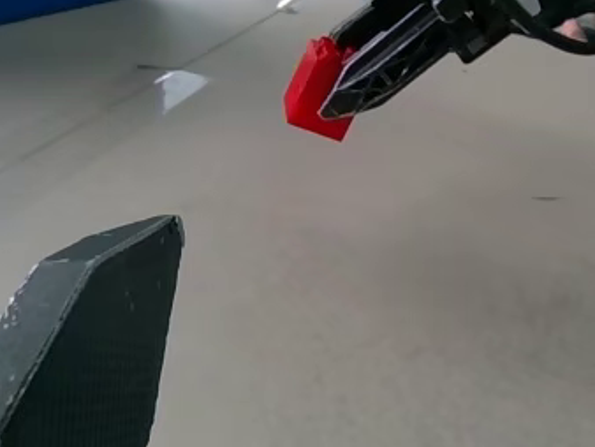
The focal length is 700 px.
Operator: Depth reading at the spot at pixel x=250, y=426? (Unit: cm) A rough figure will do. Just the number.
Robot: 23
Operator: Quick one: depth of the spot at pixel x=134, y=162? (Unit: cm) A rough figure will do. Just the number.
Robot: 37
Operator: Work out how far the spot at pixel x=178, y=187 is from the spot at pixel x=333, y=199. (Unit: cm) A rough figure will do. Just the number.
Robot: 8
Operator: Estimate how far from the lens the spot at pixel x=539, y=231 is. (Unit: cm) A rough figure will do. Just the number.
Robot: 35
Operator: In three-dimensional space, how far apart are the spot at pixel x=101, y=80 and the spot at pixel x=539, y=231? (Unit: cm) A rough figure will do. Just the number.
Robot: 29
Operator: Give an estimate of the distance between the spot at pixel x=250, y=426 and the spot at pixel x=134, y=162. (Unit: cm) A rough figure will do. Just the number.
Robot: 18
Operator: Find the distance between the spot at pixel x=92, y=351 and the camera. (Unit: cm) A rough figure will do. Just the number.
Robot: 7
